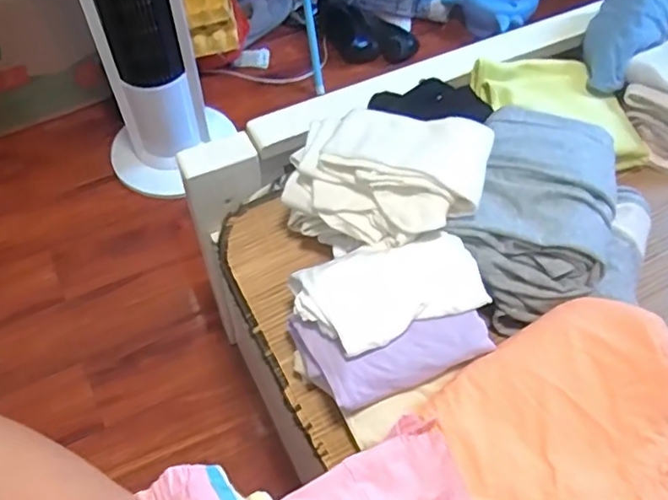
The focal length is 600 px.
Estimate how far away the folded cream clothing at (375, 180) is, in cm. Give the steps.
Endpoints: (286, 180), (484, 180)
Real size ≈ 22.7 cm
Size in pixels = 484 - 286 = 198 px
Depth = focal length * real size / size in pixels = 600 * 22.7 / 198 = 68.8 cm
